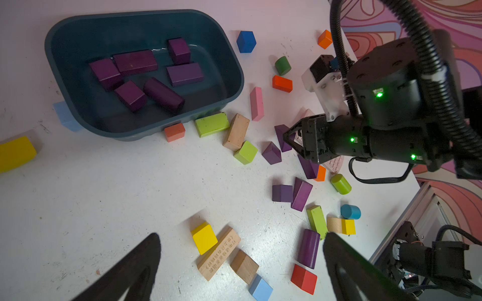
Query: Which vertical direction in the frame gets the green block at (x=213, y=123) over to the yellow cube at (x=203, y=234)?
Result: Down
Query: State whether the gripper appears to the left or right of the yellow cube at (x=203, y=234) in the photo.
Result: Right
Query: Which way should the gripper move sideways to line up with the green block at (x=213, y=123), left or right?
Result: Left
